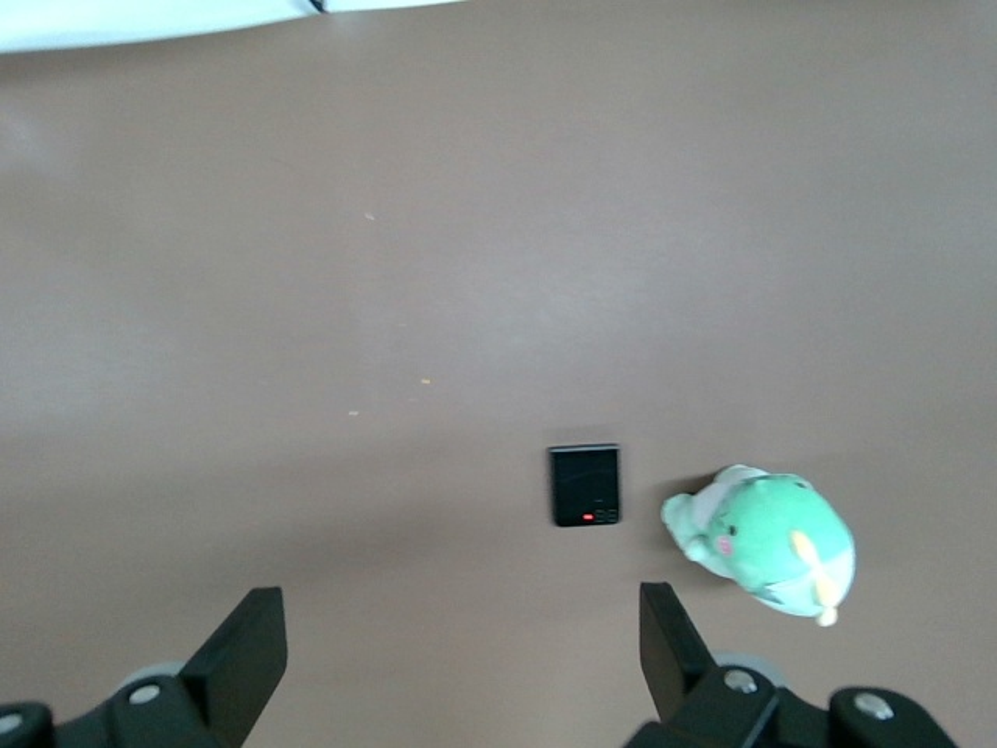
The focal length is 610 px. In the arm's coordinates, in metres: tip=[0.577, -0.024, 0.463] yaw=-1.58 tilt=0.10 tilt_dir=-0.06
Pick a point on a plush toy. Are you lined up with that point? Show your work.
Plush toy: at (759, 529)
Going straight down, the gripper lands at: (486, 426)
Offset right in the picture: about 0.215 m
Offset up in the picture: about -0.068 m
Picture right, in the arm's axes = (cos(yaw), sin(yaw)) = (cos(-1.58), sin(-1.58)) = (-0.009, -1.000)
Picture up, in the arm's axes = (-sin(yaw), cos(yaw)) = (1.000, -0.009)
Move = offset right * picture right + offset up * picture up = 0.215 * (-0.009, -1.000) + (-0.068) * (1.000, -0.009) = (-0.070, -0.214) m
Target = tip + move = (0.577, -0.024) + (-0.070, -0.214) = (0.507, -0.238) m
Length of the move = sqrt((-0.070)^2 + (-0.214)^2) = 0.225 m
Lined up (within 0.02 m)? 0.225 >= 0.02, so no
